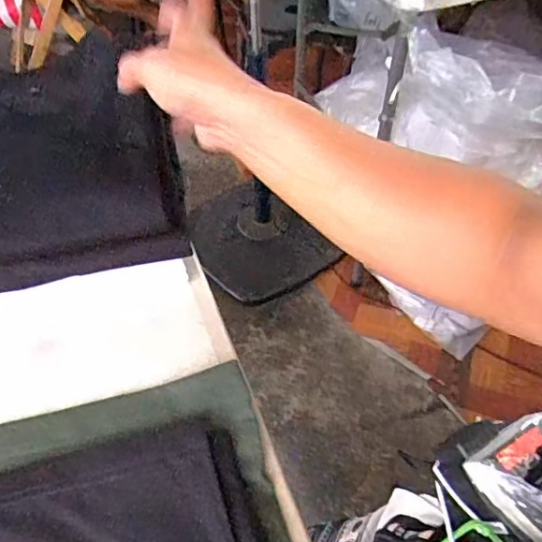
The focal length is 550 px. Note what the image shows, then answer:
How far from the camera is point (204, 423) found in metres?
0.368

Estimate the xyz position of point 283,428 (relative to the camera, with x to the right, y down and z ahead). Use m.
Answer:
(0.026, 0.355, 1.226)

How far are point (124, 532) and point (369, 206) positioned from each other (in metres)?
0.267

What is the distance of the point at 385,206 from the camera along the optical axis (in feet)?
1.290

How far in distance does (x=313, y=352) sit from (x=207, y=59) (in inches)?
40.91

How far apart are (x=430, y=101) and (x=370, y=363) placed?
60.6 centimetres

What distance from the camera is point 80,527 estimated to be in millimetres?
319

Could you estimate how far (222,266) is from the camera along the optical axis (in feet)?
4.979

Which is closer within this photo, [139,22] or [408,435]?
[408,435]

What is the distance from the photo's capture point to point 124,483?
0.332m

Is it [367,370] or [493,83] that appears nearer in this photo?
[493,83]

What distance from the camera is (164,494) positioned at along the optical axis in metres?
0.327

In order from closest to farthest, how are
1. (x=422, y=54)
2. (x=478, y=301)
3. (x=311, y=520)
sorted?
(x=478, y=301) → (x=422, y=54) → (x=311, y=520)

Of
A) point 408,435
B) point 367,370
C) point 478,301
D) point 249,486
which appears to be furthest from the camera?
point 367,370

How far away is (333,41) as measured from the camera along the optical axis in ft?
5.074

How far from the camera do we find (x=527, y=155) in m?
1.239

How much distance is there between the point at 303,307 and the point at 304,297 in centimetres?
3.5

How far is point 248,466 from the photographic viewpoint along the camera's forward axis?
13.85 inches

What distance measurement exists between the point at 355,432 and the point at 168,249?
2.998ft

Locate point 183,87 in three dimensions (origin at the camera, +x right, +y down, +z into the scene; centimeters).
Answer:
(-6.2, -12.7, 38.7)

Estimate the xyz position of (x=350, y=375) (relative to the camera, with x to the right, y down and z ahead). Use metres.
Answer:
(0.186, 0.252, 1.322)

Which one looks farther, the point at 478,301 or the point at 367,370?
the point at 367,370

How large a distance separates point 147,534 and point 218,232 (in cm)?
126.8
